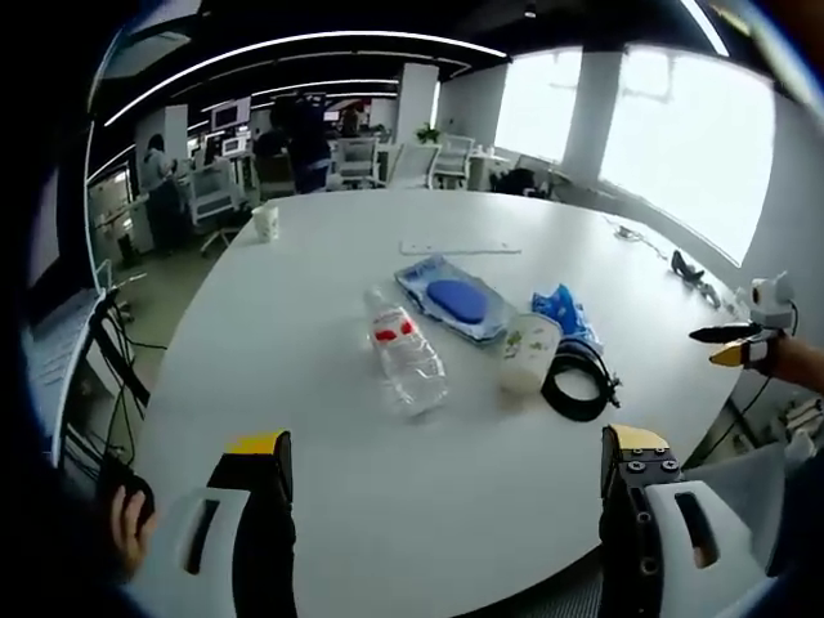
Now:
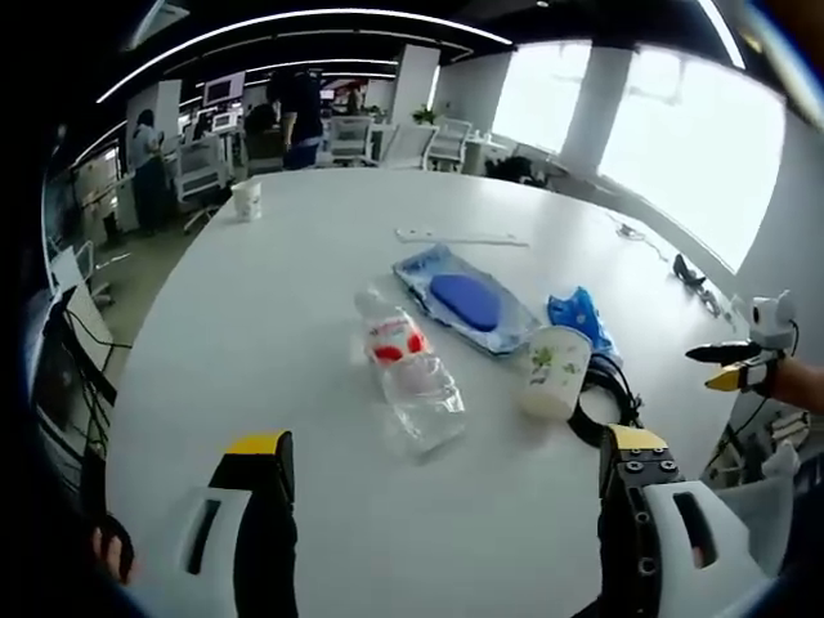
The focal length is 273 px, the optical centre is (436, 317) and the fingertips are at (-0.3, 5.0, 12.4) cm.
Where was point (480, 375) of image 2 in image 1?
[466, 358]
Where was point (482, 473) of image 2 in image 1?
[464, 433]
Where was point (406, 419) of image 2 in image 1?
[400, 388]
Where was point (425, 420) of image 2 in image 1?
[416, 389]
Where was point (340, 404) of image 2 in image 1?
[347, 382]
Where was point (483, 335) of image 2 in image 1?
[469, 326]
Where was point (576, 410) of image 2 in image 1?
[546, 382]
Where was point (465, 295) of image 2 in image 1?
[456, 296]
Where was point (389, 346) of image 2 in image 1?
[386, 331]
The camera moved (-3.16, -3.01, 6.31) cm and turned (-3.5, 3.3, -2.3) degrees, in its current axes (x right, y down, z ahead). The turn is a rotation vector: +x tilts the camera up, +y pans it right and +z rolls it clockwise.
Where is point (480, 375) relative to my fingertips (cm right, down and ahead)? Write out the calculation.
Same point in image 1: (466, 358)
Lens distortion: small
Corrected for the turn = (466, 358) rotated by (3.5, -3.3, 2.3) degrees = (449, 342)
Disparity in y = 342 - 375 = -33 px
Pixels from centre = 342 - 317 = 25 px
Depth = (focal length * move down - pixels from centre * move ahead) / disparity = (273 * (-3.01) - 25 * 6.31) / (-33) = (-821.73 - 157.75) / (-33) = -979.48 / (-33) = 29.7 cm
Right of the camera = (x - centre x) * depth / focal length = (480 - 436) * 29.7 / 273 = 4.8 cm
Down from the camera = (y - centre y) * depth / focal length = (375 - 317) * 29.7 / 273 = 6.3 cm
Offset = (right, down, depth) - fingertips = (4.8, 6.3, 29.7) - (-0.3, 5.0, 12.4) = (5.1, 1.3, 17.3) cm
Between the fingers? no
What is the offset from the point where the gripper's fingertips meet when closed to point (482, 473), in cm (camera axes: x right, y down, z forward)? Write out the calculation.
Same point in image 1: (464, 433)
Lens distortion: too large to triangulate
Depth by eye ~ 20.8 cm
Right of the camera ~ 4.0 cm
Down from the camera ~ 13.6 cm
Offset = (right, down, depth) - fingertips = (4.0, 13.6, 20.8) - (-0.3, 5.0, 12.4) = (4.3, 8.6, 8.4) cm
Between the fingers? no
